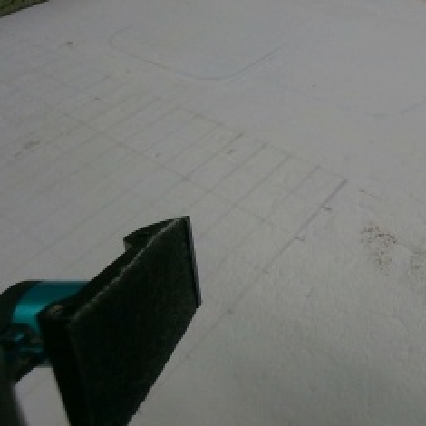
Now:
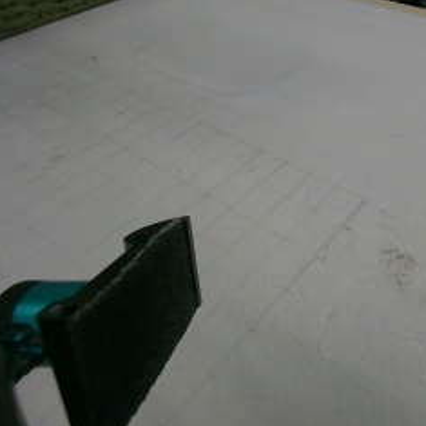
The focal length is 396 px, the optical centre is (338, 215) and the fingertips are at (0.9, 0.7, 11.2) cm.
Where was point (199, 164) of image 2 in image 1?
[177, 148]
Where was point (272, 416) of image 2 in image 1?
[250, 394]
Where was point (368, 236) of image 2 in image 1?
[349, 215]
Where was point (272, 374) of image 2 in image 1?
[250, 353]
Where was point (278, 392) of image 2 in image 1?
[255, 371]
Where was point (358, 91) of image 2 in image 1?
[339, 72]
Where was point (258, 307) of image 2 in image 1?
[236, 288]
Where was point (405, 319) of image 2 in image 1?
[385, 297]
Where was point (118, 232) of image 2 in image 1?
[95, 219]
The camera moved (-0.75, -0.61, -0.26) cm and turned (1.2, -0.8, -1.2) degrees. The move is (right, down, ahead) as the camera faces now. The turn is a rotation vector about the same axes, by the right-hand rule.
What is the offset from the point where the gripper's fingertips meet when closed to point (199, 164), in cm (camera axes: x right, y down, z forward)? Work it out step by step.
Match in image 1: (177, 148)
Lens distortion: small
Without the rotation = (177, 148) rotated by (-1.2, 0.8, 1.2) degrees = (185, 154)
Shift in x = 185 - 199 = -14 px
Pixels from centre = 185 - 338 = -153 px
Depth = (focal length * move right - pixels from centre * move ahead) / shift = (396 * (-0.75) - (-153) * (-0.26)) / (-14) = (-297 - 39.78) / (-14) = -336.78 / (-14) = 24.1 cm
Right of the camera = (x - centre x) * depth / focal length = (199 - 338) * 24.1 / 396 = -8.5 cm
Down from the camera = (y - centre y) * depth / focal length = (164 - 215) * 24.1 / 396 = -3.1 cm
Offset = (right, down, depth) - fingertips = (-8.5, -3.1, 24.1) - (0.9, 0.7, 11.2) = (-9.4, -3.8, 12.9) cm
Would closing now pinch that exact spot? no
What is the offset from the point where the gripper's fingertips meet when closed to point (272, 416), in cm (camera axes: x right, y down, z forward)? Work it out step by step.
Match in image 1: (250, 394)
Lens distortion: small
Without the rotation = (250, 394) rotated by (-1.2, 0.8, 1.2) degrees = (251, 402)
Shift in x = 251 - 272 = -21 px
Pixels from centre = 251 - 338 = -87 px
Depth = (focal length * move right - pixels from centre * move ahead) / shift = (396 * (-0.75) - (-87) * (-0.26)) / (-21) = (-297 - 22.62) / (-21) = -319.62 / (-21) = 15.2 cm
Right of the camera = (x - centre x) * depth / focal length = (272 - 338) * 15.2 / 396 = -2.5 cm
Down from the camera = (y - centre y) * depth / focal length = (416 - 215) * 15.2 / 396 = 7.7 cm
Offset = (right, down, depth) - fingertips = (-2.5, 7.7, 15.2) - (0.9, 0.7, 11.2) = (-3.4, 7.0, 4.0) cm
Would closing now pinch that exact spot? no
